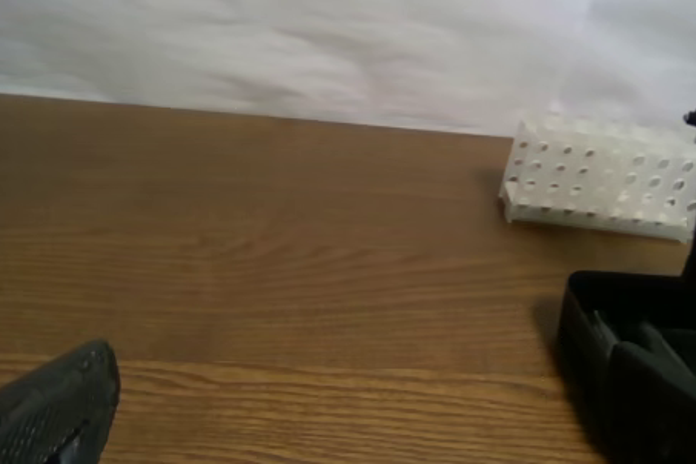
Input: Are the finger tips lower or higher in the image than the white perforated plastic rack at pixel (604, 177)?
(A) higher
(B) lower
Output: (B) lower
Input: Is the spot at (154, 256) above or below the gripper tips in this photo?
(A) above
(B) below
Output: (A) above
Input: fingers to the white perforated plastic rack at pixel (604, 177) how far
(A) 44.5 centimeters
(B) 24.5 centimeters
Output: (A) 44.5 centimeters
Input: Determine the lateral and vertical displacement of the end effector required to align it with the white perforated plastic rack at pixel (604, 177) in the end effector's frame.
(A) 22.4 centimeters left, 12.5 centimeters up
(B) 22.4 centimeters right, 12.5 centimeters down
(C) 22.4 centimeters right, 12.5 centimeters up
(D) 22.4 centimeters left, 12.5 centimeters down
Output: (B) 22.4 centimeters right, 12.5 centimeters down
